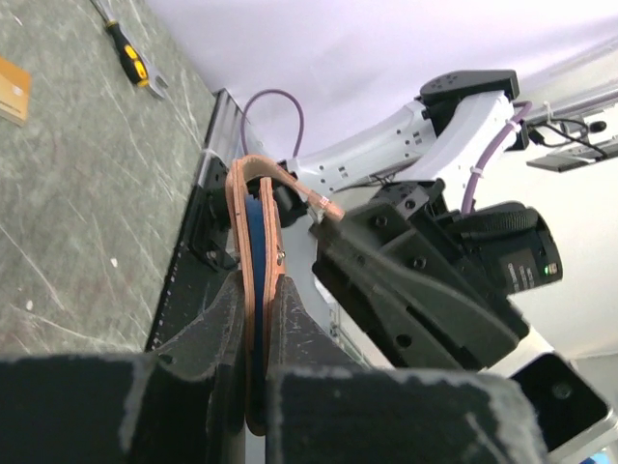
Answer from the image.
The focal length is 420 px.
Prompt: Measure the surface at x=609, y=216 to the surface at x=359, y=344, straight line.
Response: ~92.9 cm

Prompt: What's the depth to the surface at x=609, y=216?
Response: ~135.8 cm

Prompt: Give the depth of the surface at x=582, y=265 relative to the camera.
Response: ~158.3 cm

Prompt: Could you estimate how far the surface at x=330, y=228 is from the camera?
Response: ~17.2 cm

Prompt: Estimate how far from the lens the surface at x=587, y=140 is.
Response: ~80.6 cm

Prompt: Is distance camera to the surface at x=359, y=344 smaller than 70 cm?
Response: no

